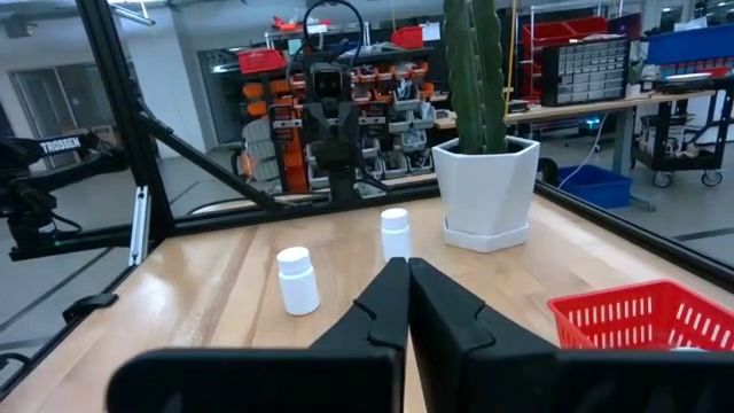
Depth to the spot at pixel x=220, y=345, please. In meters, please.
Answer: 0.39 m.
dist the spot at pixel x=555, y=26 to the spot at pixel x=440, y=127 (meters)?
Answer: 2.60 m.
Tell me if the spot at pixel x=396, y=95 is nearer to the camera than 4.6 m.
Answer: Yep.
Can you tell me which is farther away, the spot at pixel x=440, y=127 or the spot at pixel x=606, y=153?
Answer: The spot at pixel x=606, y=153.
Do you think the spot at pixel x=555, y=26 or the spot at pixel x=486, y=152 is closer to the camera?
Answer: The spot at pixel x=486, y=152.
How far back from the lens is the spot at pixel x=122, y=76 (meters)?
Answer: 0.63 m.
What's the straight distance from the spot at pixel x=122, y=76 over to the spot at pixel x=220, y=345 (meters)?
Answer: 0.51 m.
